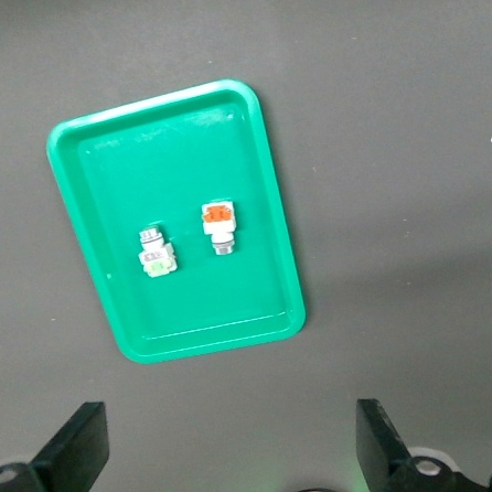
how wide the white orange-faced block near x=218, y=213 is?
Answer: roughly 3.8 centimeters
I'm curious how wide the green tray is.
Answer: roughly 26.0 centimeters
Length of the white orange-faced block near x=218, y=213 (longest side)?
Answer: roughly 6.8 centimeters
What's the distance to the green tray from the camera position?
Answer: roughly 53.9 centimeters
